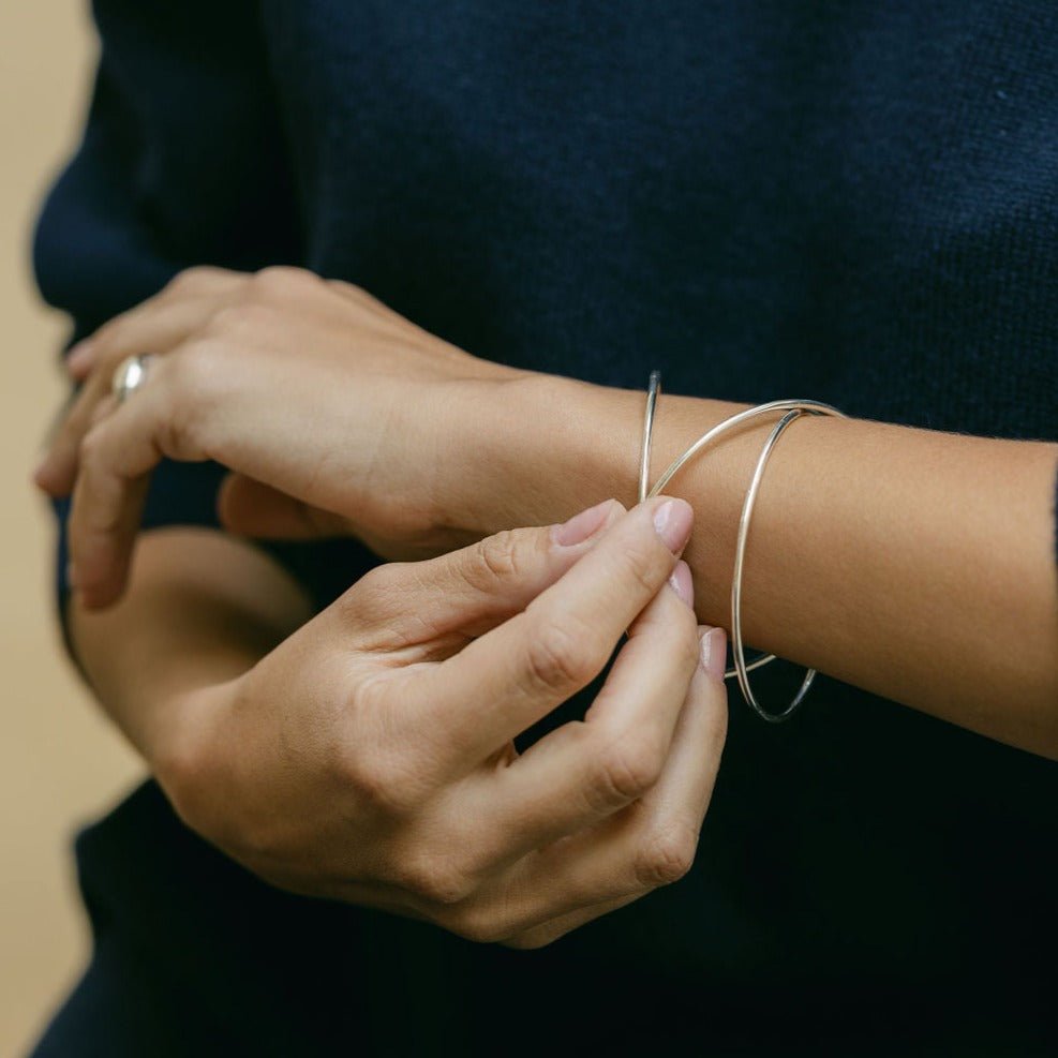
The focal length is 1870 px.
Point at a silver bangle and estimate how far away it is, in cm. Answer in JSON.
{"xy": [745, 519], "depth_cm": 33.8}
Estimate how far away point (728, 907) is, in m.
0.409
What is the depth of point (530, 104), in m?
0.418
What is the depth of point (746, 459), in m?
0.347
